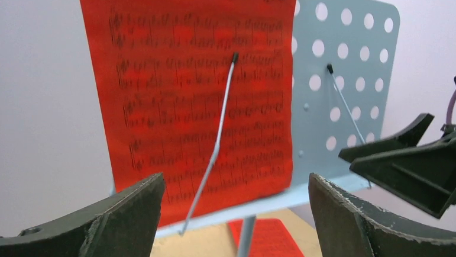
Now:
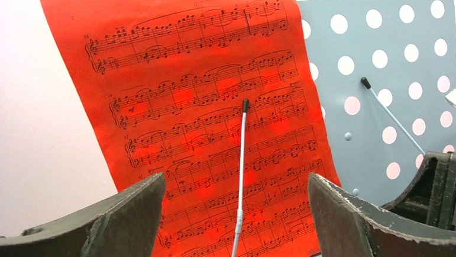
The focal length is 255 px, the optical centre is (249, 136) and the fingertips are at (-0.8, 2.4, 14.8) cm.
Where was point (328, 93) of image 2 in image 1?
[300, 67]
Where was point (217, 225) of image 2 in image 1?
[187, 158]
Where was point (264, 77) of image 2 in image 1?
[255, 38]
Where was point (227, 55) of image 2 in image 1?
[230, 8]
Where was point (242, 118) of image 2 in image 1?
[229, 68]
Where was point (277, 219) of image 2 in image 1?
[238, 163]
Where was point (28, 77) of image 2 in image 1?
out of view
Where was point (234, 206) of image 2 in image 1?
[205, 145]
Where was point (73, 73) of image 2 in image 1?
out of view
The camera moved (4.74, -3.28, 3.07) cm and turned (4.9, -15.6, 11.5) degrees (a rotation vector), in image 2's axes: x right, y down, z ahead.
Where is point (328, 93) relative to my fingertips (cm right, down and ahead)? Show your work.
Same point in image 1: (300, 67)
Lens distortion: small
Corrected for the turn = (300, 67) rotated by (-4.9, 15.6, -11.5) degrees = (362, 68)
Disparity in x = 362 - 328 = 34 px
Pixels from centre = 362 - 249 = 113 px
Depth = (focal length × move right - pixels from centre × move ahead) / disparity = (255 × 4.74 - 113 × 3.07) / 34 = (1208.7 - 346.91) / 34 = 861.79 / 34 = 25.3 cm
Right of the camera = (x - centre x) × depth / focal length = (328 - 249) × 25.3 / 255 = 7.8 cm
Down from the camera = (y - centre y) × depth / focal length = (93 - 136) × 25.3 / 255 = -4.3 cm
From the fingertips = (right, down, depth) - fingertips = (7.8, -4.3, 25.3) - (-0.8, 2.4, 14.8) = (8.6, -6.7, 10.5) cm
Between the fingers? no
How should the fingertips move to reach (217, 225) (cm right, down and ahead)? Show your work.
Same point in image 1: (187, 158)
Lens distortion: small
Corrected for the turn = (187, 158) rotated by (-4.9, 15.6, -11.5) degrees = (265, 184)
Disparity in x = 265 - 217 = 48 px
Pixels from centre = 265 - 249 = 16 px
Depth = (focal length × move right - pixels from centre × move ahead) / disparity = (255 × 4.74 - 16 × 3.07) / 48 = (1208.7 - 49.12) / 48 = 1159.58 / 48 = 24.2 cm
Right of the camera = (x - centre x) × depth / focal length = (217 - 249) × 24.2 / 255 = -3.0 cm
Down from the camera = (y - centre y) × depth / focal length = (225 - 136) × 24.2 / 255 = 8.4 cm
From the fingertips = (right, down, depth) - fingertips = (-3.0, 8.4, 24.2) - (-0.8, 2.4, 14.8) = (-2.2, 6.0, 9.4) cm
Between the fingers? no
